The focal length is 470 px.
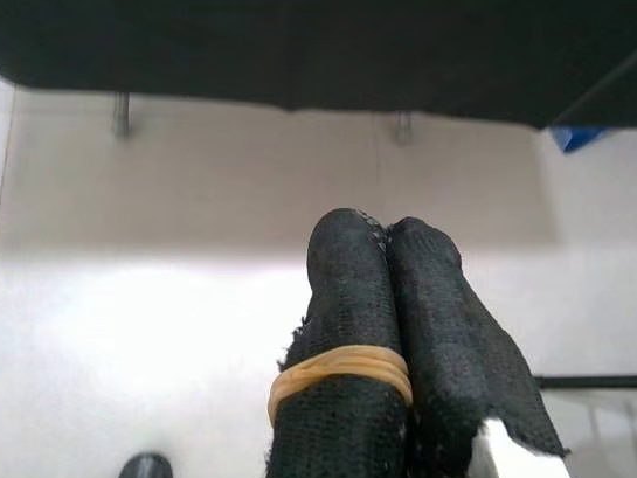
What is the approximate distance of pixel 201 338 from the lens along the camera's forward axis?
0.68 meters

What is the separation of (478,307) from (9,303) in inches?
28.74

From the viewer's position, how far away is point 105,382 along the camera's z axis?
64.4 centimetres

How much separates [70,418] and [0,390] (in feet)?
0.31

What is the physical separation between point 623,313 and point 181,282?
0.75 m

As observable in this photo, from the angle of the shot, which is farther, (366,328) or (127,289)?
(127,289)

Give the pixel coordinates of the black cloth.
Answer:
[314,26]

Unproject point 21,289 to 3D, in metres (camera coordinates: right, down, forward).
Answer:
(-0.399, 0.067, 0.657)

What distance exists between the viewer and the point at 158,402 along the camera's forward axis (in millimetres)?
646

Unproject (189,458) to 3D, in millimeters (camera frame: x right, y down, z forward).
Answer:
(-166, 285, 633)

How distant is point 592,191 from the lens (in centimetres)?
85.9

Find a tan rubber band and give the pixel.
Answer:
(343, 372)

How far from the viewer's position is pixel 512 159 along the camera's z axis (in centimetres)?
85.6

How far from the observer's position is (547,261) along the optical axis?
2.674 ft

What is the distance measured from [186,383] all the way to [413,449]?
2.137 ft

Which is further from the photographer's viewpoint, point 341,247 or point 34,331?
point 34,331

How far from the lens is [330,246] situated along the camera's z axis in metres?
0.08

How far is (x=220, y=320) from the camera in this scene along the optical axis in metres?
0.69
